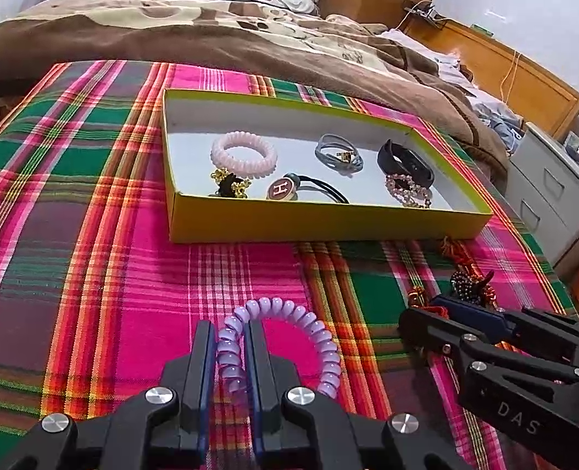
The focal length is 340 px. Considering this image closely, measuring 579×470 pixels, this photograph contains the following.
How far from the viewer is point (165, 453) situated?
0.201ft

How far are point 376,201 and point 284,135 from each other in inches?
4.20

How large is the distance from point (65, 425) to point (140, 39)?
0.776 meters

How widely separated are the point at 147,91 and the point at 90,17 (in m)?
0.582

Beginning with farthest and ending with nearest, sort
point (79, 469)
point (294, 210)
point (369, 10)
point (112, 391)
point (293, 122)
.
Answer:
point (369, 10) → point (293, 122) → point (294, 210) → point (112, 391) → point (79, 469)

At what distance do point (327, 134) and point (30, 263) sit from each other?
0.278 meters

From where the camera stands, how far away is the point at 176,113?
26.4cm

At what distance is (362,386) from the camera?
15.3cm

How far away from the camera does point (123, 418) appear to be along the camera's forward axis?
6.3cm

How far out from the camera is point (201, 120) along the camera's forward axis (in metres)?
0.276

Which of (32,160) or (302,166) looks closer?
(32,160)

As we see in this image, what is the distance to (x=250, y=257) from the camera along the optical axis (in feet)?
0.622

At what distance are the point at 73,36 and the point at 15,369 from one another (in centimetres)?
75.8

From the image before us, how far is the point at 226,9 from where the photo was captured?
1185mm

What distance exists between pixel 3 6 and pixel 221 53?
1.741 meters

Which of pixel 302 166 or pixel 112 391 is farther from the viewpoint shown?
pixel 302 166

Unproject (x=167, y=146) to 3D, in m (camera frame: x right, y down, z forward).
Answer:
(-0.075, -0.056, 0.196)

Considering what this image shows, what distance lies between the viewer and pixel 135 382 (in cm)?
11.9

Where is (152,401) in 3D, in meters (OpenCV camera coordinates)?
(-0.032, 0.041, 0.071)

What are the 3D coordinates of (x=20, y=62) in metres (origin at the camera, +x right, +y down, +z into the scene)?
(-0.541, -0.377, 0.469)

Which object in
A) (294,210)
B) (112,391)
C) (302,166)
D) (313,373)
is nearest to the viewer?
(112,391)

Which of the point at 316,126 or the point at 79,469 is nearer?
the point at 79,469

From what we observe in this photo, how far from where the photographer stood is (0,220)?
5.65 inches
